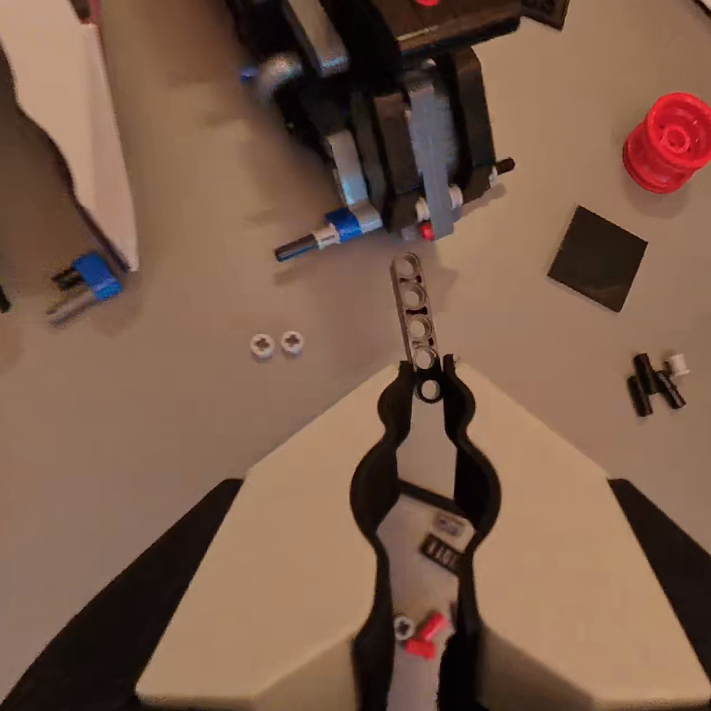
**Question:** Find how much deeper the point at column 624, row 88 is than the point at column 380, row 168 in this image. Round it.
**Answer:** roughly 6 cm

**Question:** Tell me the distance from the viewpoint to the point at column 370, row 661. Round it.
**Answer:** roughly 7 cm

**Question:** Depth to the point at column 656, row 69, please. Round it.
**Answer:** roughly 25 cm

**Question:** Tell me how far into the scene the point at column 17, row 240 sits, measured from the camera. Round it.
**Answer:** roughly 21 cm

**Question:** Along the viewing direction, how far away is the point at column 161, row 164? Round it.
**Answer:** roughly 23 cm

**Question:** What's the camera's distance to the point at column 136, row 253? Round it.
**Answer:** roughly 19 cm

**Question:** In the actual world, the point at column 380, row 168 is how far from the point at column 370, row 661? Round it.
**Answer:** roughly 16 cm

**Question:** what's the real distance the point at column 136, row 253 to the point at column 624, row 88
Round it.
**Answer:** roughly 20 cm

